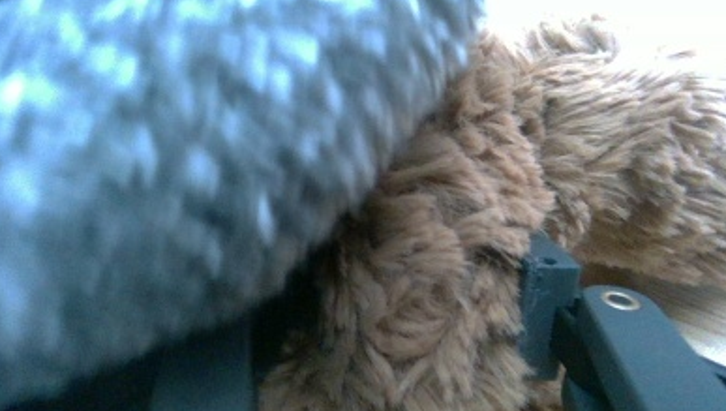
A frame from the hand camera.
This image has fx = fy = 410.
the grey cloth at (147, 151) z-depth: 0.060 m
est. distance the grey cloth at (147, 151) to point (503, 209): 0.063 m
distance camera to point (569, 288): 0.076 m
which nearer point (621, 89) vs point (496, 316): point (496, 316)
